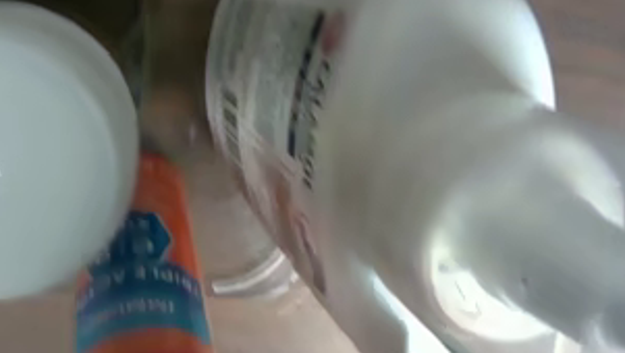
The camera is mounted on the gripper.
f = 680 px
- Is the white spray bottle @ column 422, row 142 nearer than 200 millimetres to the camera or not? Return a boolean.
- true
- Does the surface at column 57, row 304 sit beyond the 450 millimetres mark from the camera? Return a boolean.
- false
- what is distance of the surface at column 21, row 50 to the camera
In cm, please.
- 6 centimetres
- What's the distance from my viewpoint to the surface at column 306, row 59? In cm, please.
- 10 centimetres
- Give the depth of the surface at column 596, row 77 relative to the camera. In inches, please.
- 8 inches
